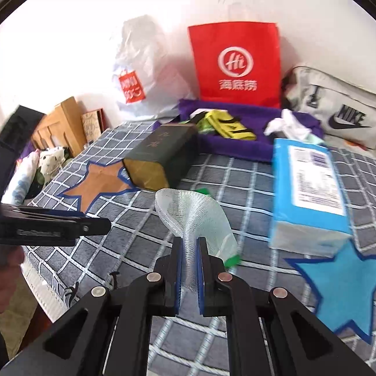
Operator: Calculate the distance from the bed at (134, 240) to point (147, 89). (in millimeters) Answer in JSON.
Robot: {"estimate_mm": 389}
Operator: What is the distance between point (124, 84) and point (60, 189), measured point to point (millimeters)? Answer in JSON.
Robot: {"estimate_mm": 332}
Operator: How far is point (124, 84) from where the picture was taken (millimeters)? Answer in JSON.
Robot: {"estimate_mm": 424}
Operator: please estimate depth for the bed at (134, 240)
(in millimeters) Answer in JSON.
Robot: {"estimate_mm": 214}
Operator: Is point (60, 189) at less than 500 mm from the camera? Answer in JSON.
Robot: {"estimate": true}
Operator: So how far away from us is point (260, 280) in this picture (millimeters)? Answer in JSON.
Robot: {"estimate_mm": 154}
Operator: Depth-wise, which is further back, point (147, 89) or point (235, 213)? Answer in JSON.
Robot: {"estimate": "point (147, 89)"}
